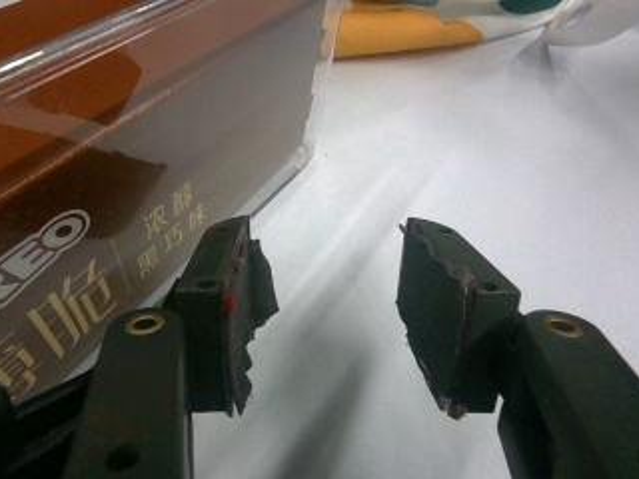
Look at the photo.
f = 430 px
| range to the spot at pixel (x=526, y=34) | 0.254 m. |
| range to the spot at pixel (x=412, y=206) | 0.156 m. |
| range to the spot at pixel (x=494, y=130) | 0.192 m. |
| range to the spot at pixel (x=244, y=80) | 0.102 m. |
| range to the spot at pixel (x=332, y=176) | 0.159 m. |
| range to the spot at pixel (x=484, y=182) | 0.171 m. |
